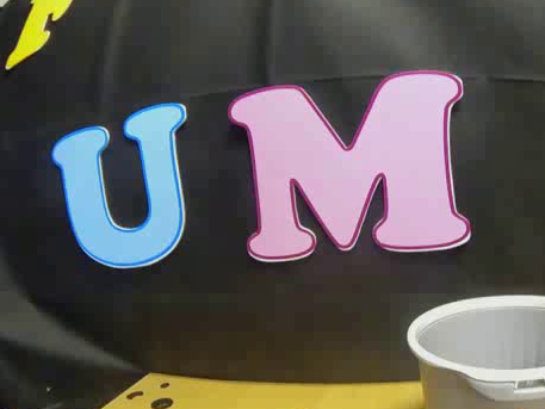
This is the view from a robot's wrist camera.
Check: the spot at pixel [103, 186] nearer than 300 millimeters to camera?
Nope
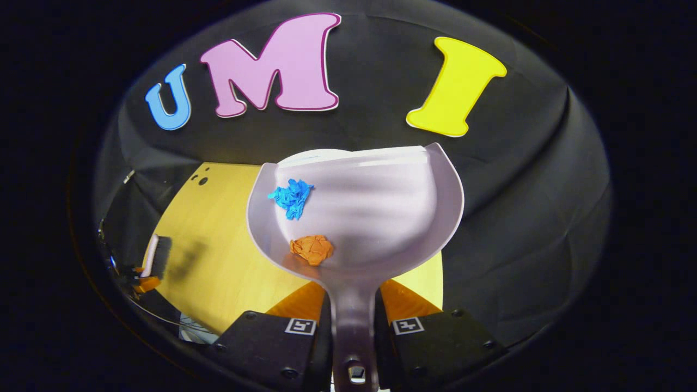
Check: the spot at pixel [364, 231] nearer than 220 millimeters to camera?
Yep
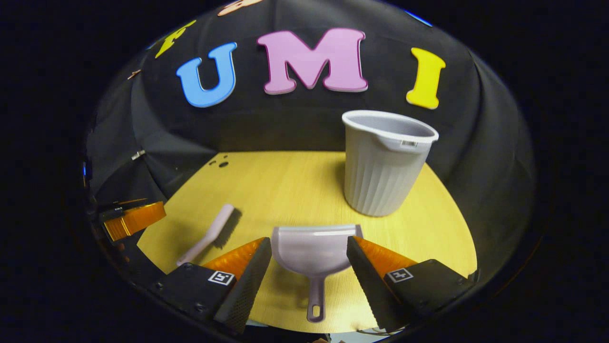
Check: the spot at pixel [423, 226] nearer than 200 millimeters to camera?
Nope
